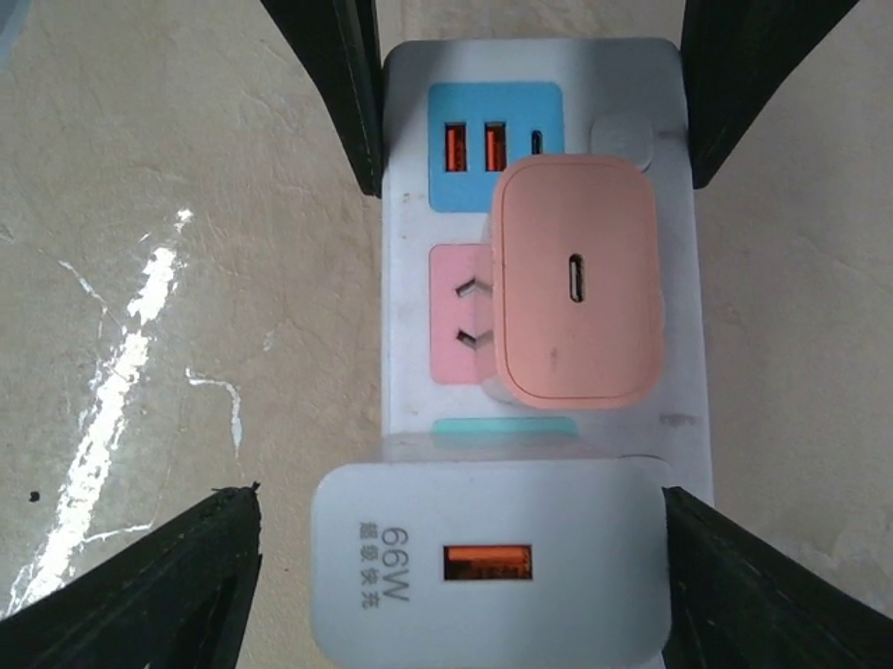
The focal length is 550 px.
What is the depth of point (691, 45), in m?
0.133
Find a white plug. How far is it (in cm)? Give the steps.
Location: (489, 565)
Edge pixels: (313, 566), (666, 562)
Apparent size = sqrt((666 - 313)**2 + (566 - 562)**2) = 353 px
Real size ~ 5.0 cm
Depth = focal length * real size / apparent size = 550 * 5.0 / 353 = 7.8 cm
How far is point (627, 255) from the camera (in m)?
0.091
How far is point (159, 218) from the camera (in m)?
0.184
